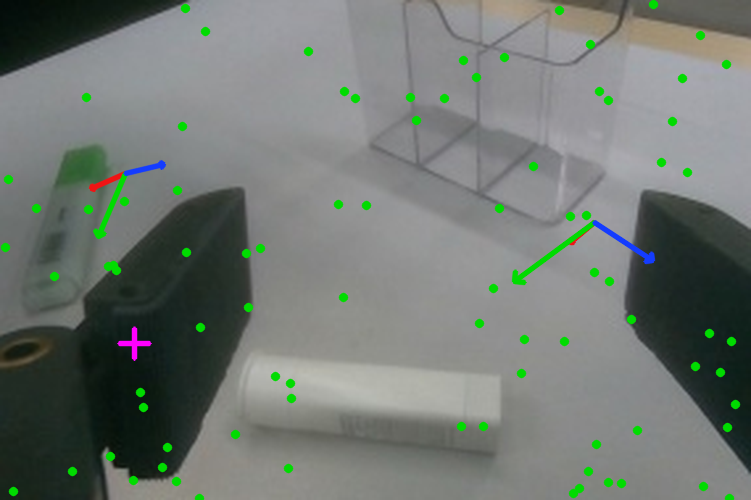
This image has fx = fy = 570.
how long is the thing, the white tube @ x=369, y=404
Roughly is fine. 88 mm
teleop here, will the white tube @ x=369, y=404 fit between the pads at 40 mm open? yep
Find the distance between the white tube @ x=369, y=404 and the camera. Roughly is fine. 188 mm
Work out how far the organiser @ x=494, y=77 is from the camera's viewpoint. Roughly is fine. 246 mm
